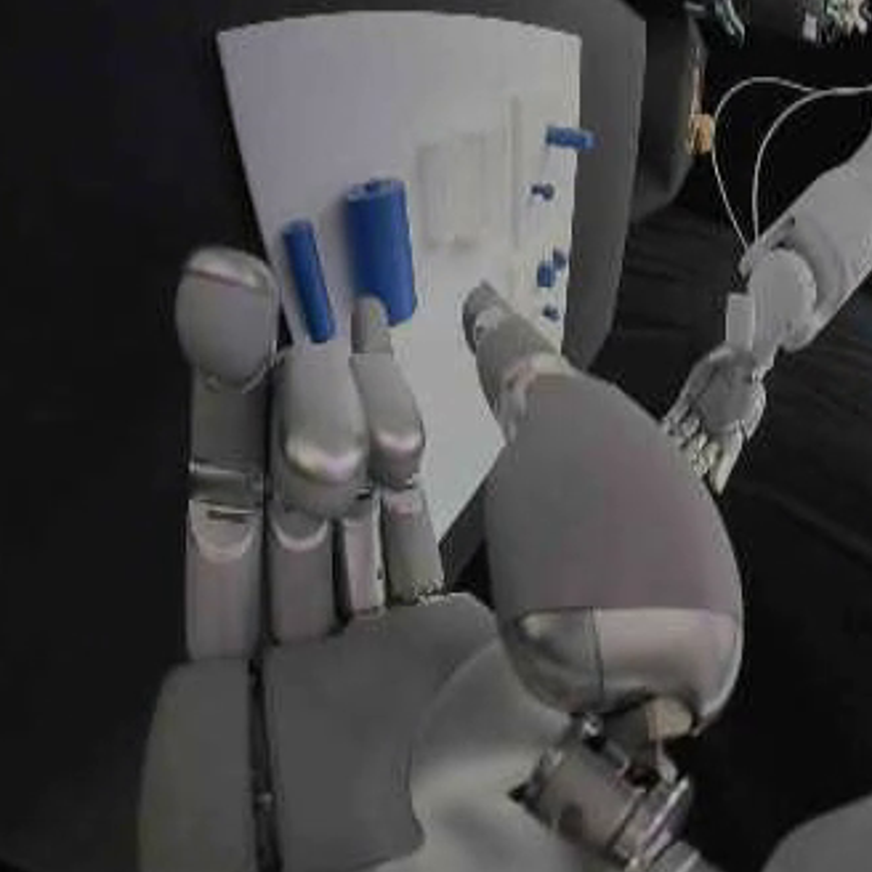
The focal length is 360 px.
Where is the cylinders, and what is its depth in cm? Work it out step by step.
Position in the image: (378, 248)
Edge pixels: (349, 257), (410, 249)
Apparent span = √((410 − 349)² + (257 − 249)²) = 62 px
True span ≈ 3.3 cm
Distance from the camera = focal length × true span ÷ apparent span = 360 × 3.3 ÷ 62 = 19.2 cm
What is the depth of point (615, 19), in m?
0.380
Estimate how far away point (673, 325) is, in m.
1.642
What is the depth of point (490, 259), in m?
0.297
